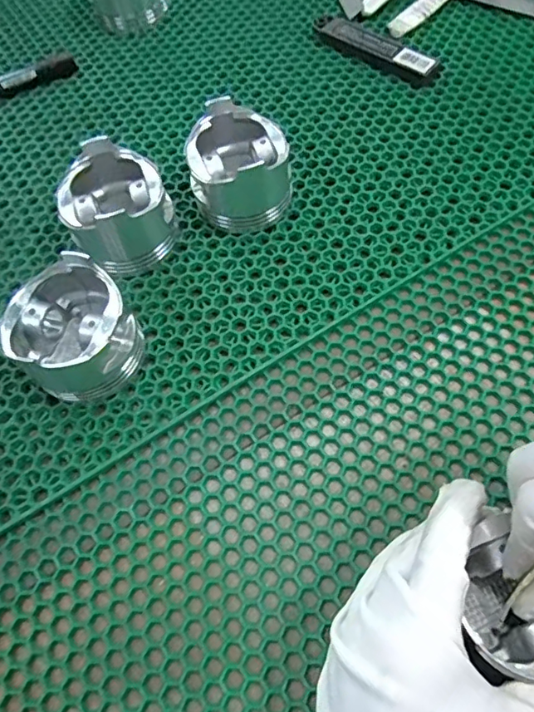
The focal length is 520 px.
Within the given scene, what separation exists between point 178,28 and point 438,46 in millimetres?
245

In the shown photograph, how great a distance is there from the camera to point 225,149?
39.0 centimetres

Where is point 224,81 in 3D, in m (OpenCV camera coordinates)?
(-0.036, -0.242, 0.479)

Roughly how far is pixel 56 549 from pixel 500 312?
311 mm

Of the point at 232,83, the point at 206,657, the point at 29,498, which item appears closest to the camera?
the point at 206,657

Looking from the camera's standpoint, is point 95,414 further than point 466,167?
No

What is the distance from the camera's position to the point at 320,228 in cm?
38.7

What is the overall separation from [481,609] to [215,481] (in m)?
0.157

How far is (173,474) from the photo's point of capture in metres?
0.307

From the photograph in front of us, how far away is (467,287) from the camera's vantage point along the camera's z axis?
35.1cm

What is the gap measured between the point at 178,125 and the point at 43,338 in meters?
0.233

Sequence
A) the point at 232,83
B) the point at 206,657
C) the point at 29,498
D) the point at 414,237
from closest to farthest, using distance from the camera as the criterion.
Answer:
the point at 206,657, the point at 29,498, the point at 414,237, the point at 232,83

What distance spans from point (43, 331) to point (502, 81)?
414 millimetres

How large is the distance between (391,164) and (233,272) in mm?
155

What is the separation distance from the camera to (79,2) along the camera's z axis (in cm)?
55.4

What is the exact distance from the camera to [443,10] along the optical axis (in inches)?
19.36

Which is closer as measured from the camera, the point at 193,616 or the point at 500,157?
the point at 193,616

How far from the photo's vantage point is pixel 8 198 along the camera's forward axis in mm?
431

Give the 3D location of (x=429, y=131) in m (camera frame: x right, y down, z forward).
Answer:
(0.132, -0.180, 0.422)

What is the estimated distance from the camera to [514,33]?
1.547 feet

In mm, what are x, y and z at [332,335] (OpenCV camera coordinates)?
(44, -13, 345)

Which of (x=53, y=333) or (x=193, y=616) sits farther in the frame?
(x=53, y=333)

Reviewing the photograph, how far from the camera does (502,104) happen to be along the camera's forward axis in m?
0.430
